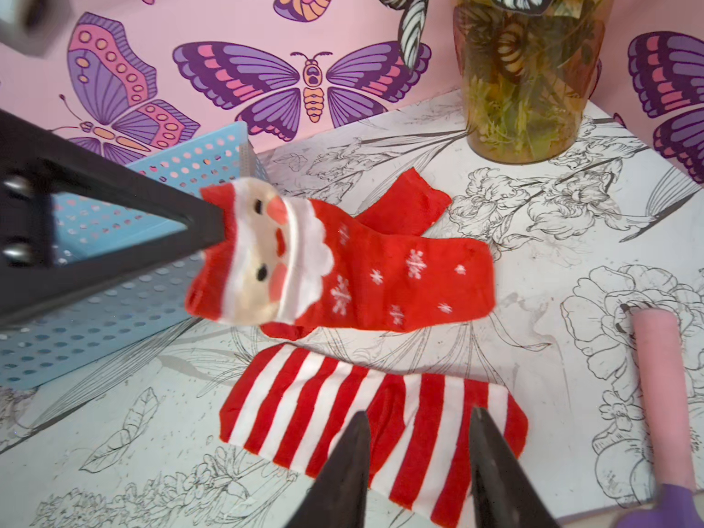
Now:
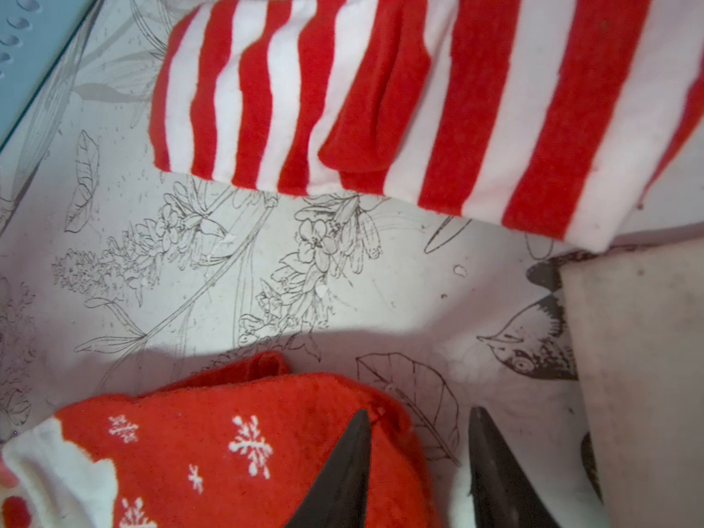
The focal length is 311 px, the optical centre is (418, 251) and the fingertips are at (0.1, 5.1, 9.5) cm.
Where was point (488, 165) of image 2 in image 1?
[425, 482]
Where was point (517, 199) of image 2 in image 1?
[437, 507]
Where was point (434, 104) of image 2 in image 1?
[403, 444]
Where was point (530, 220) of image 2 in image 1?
[441, 520]
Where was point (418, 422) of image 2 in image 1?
out of view
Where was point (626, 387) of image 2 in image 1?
out of view
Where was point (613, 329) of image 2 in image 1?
out of view
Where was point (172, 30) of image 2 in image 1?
[258, 350]
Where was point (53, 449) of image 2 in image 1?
out of view
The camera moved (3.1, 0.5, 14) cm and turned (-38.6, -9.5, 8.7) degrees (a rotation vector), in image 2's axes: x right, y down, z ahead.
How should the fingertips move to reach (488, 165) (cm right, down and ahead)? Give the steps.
Same point in image 1: (425, 482)
Lens distortion: small, but non-square pixels can throw off triangulation
Depth by eye ≈ 9.1 cm
Right of the camera ≈ 2.0 cm
Down from the camera ≈ -2.3 cm
From the fingertips = (right, down, depth) - fingertips = (2.0, -2.3, 9.1) - (0.1, 5.1, 9.5) = (1.9, -7.4, -0.4) cm
Between the fingers? no
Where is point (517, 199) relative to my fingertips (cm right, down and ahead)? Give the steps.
Same point in image 1: (437, 507)
Lens distortion: small, but non-square pixels can throw off triangulation
Depth by eye ≈ 8.4 cm
Right of the camera = (x - centre x) * depth / focal length = (517 - 418) * 8.4 / 311 = 2.7 cm
Down from the camera = (y - centre y) * depth / focal length = (199 - 251) * 8.4 / 311 = -1.4 cm
From the fingertips = (right, down, depth) - fingertips = (2.7, -1.4, 8.4) - (0.1, 5.1, 9.5) = (2.6, -6.5, -1.1) cm
Between the fingers? no
